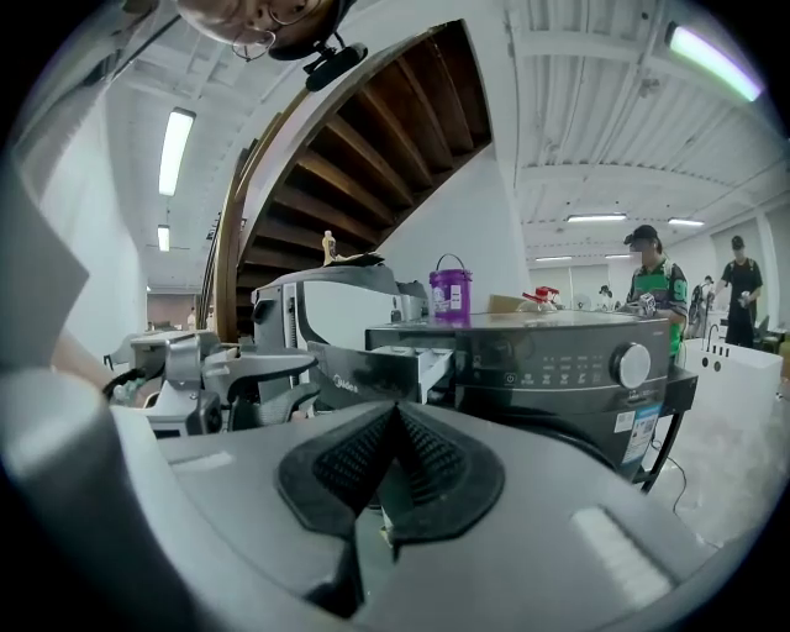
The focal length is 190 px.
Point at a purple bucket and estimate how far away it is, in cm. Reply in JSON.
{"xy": [451, 286], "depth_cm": 64.1}
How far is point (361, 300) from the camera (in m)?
0.649
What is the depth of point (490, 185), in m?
1.487
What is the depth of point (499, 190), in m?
1.470
